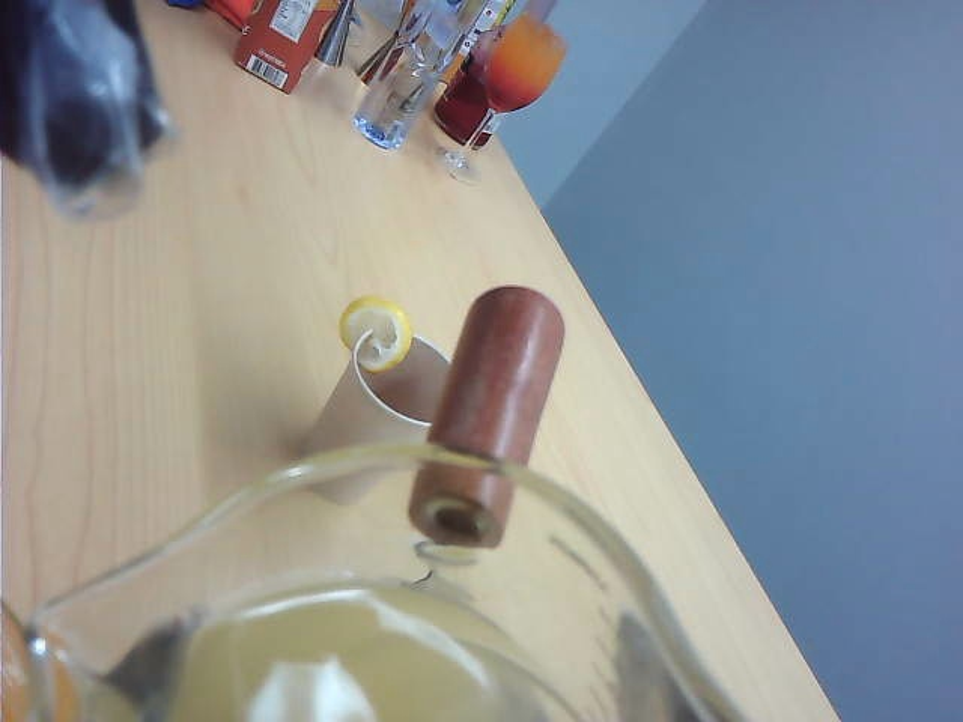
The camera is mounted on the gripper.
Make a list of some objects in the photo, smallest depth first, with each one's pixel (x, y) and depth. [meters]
lemon slice: [388, 342]; 0.396 m
white cup: [397, 403]; 0.436 m
red cardboard box: [279, 38]; 0.712 m
orange cocktail glass: [524, 62]; 0.799 m
metal jigger: [333, 41]; 0.888 m
dark red bottle: [464, 104]; 0.940 m

